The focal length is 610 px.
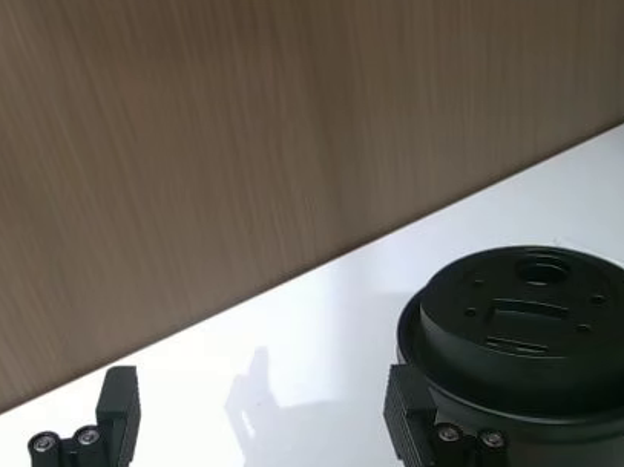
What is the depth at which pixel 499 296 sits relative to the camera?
0.627 ft

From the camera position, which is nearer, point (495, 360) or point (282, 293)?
point (495, 360)

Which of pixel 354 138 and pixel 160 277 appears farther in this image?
pixel 354 138

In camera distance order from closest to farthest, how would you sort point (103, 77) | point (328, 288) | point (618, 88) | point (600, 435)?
point (600, 435), point (103, 77), point (328, 288), point (618, 88)

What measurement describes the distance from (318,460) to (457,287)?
0.152 meters

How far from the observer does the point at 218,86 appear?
1.203 feet

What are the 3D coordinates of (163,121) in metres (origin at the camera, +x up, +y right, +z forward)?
(0.067, -0.089, 0.355)

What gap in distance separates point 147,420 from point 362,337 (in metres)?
0.141

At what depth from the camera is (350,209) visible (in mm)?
457

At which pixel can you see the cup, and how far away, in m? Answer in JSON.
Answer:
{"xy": [541, 375], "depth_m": 0.173}

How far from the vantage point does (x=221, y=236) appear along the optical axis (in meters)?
0.405

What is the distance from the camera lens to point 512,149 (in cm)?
52.9

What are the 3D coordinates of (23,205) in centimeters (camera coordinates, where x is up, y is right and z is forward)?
(1.6, -16.3, 32.5)

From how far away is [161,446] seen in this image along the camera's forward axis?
32.4cm

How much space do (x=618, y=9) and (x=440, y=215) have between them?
0.230 m

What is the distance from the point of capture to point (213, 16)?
1.147ft

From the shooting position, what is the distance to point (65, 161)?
330mm

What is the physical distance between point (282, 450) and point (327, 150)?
0.208 m
